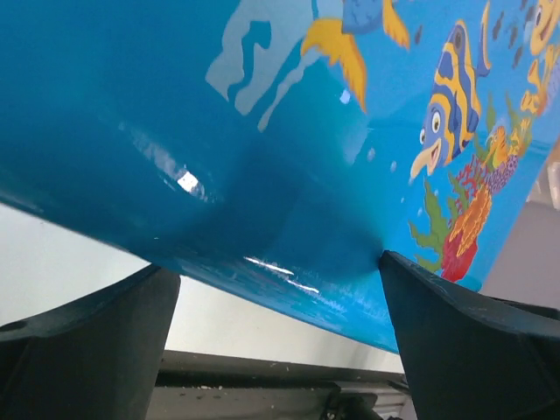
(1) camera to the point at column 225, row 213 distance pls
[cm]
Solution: It's roughly 10.6 cm from the lens.
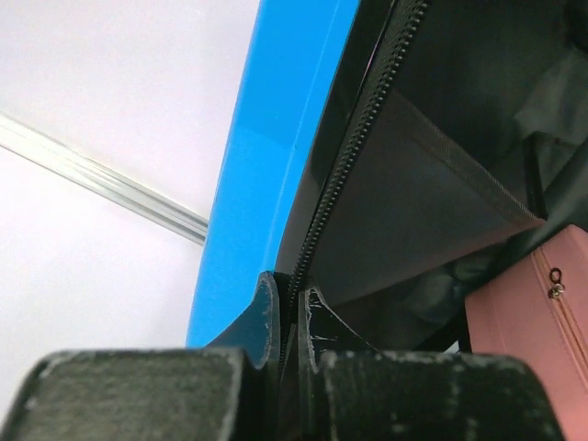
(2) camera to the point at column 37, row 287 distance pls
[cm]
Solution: It's roughly 38.1 cm from the lens.
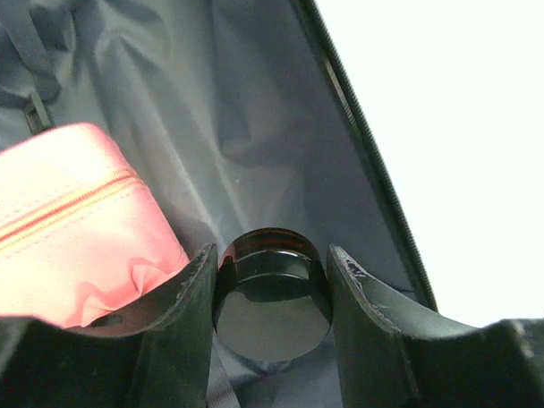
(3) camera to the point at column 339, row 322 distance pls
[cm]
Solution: It's roughly 11.5 cm from the lens.
